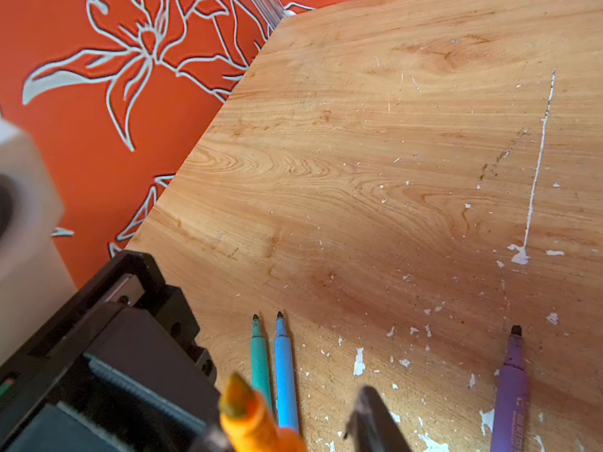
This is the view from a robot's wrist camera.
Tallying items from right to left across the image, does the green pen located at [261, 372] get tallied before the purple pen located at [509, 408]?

No.

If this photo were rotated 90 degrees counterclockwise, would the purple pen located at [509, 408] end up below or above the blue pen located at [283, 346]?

Above.

